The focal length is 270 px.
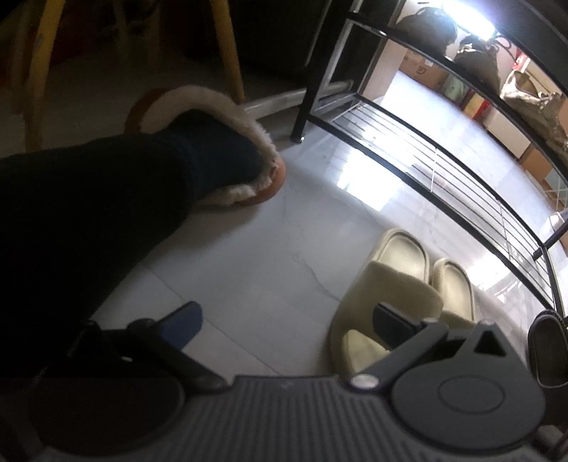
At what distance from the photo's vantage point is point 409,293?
0.24m

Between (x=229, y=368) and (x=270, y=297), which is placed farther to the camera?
(x=270, y=297)

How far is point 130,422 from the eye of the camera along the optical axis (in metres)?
0.04

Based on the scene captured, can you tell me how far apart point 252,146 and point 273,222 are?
99mm

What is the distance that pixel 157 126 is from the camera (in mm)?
255

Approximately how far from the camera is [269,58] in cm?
54.1

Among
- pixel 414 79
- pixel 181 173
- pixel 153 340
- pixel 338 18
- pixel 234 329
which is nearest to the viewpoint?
pixel 153 340

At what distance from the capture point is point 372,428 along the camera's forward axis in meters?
0.04

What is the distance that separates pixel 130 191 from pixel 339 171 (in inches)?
14.71

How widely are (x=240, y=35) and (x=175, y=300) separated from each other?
0.66m

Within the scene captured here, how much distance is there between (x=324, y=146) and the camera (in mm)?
490

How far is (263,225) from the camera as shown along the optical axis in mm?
326

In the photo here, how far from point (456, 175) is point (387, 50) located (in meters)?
0.43

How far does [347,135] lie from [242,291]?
32.3 cm

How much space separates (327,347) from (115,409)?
237 millimetres

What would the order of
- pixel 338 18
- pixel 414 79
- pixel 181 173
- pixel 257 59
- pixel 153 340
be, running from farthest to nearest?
pixel 414 79 > pixel 257 59 > pixel 338 18 > pixel 181 173 > pixel 153 340

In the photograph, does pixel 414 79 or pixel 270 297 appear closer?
pixel 270 297

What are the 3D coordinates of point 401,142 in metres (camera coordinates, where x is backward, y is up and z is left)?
(-0.647, 0.279, -0.323)

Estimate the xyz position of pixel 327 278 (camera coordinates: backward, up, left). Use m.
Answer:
(-0.305, -0.042, -0.049)

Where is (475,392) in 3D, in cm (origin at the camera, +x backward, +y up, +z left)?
(-4.6, -3.8, -4.9)

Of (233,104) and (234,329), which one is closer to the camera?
(234,329)

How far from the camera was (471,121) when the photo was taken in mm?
1880

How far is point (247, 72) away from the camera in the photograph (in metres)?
0.64
